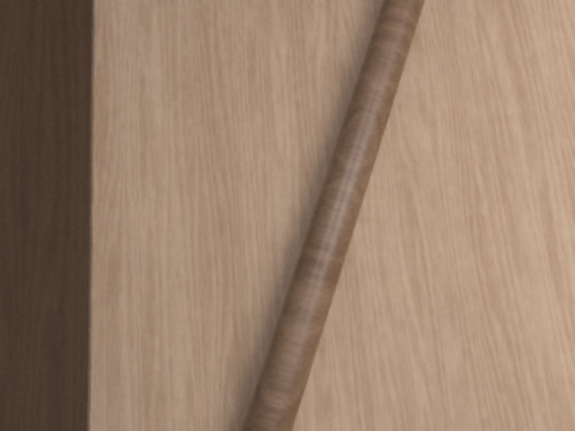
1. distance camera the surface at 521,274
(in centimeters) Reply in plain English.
In this image, the depth of the surface at 521,274 is roughly 46.2 cm.
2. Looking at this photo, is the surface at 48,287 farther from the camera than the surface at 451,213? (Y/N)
Y
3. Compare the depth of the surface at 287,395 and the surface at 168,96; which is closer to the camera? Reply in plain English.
Between the surface at 168,96 and the surface at 287,395, the nearer to the camera turns out to be the surface at 287,395.
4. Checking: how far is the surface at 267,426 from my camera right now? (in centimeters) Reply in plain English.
The surface at 267,426 appears at a camera distance of 40.8 cm.
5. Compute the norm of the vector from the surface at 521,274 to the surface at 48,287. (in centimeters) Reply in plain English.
The estimated distance from the surface at 48,287 to the surface at 521,274 is 81.9 cm.
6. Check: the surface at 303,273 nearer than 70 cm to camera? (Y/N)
Y
